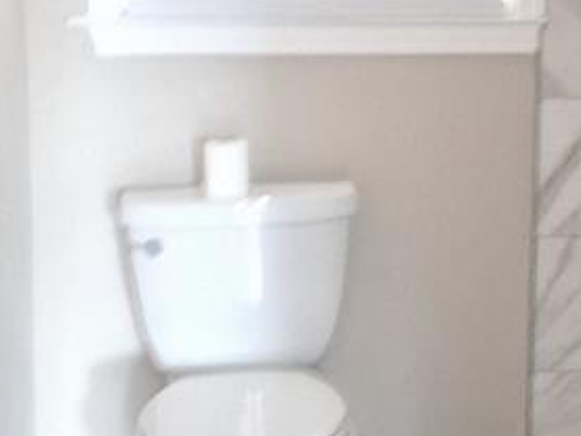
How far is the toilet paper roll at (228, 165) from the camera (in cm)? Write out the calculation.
Edges: (225, 137), (225, 201)
True span ≈ 12.5 cm
Span in the image = 201 − 137 = 64 px
Focal length ≈ 1310 px
Depth = focal length × true span ÷ span in the image = 1310 × 12.5 ÷ 64 = 255.9 cm
